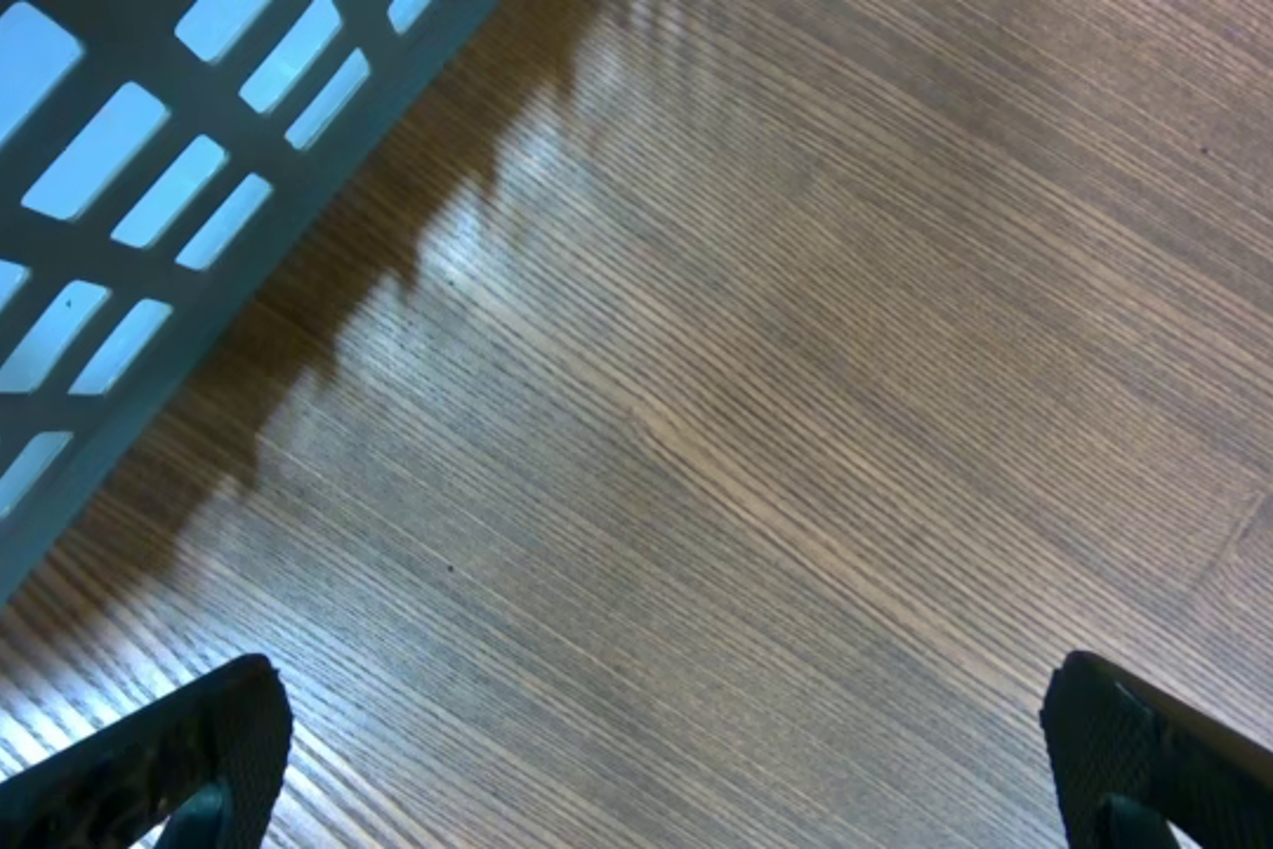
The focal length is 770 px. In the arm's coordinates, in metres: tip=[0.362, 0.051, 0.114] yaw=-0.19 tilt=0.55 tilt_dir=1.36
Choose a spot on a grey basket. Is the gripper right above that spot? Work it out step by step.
Grey basket: pixel (147, 130)
Going straight down, the gripper lands at: (663, 583)
Offset right in the image ≈ -0.096 m
Offset up in the image ≈ 0.092 m
Image right, in the arm's axes = (cos(yaw), sin(yaw)) = (cos(-0.19), sin(-0.19)) = (0.982, -0.189)
Image up, in the arm's axes = (-sin(yaw), cos(yaw)) = (0.189, 0.982)
Move = offset right × image right + offset up × image up = -0.096 × (0.982, -0.189) + 0.092 × (0.189, 0.982) = (-0.077, 0.108) m
Goal = tip + move = (0.362, 0.051) + (-0.077, 0.108) = (0.285, 0.159) m
Distance to move = √((-0.077)² + 0.108²) = 0.133 m
Lined up (within 0.02 m)? 0.133 ≥ 0.02, so no
